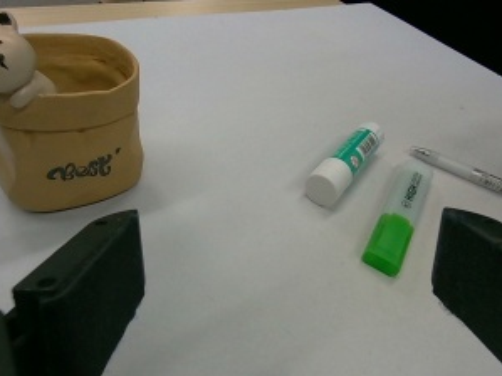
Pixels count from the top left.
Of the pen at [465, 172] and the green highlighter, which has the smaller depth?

The green highlighter.

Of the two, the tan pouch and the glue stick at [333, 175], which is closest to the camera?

The tan pouch.

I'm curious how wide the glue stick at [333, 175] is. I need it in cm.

2.1 cm.

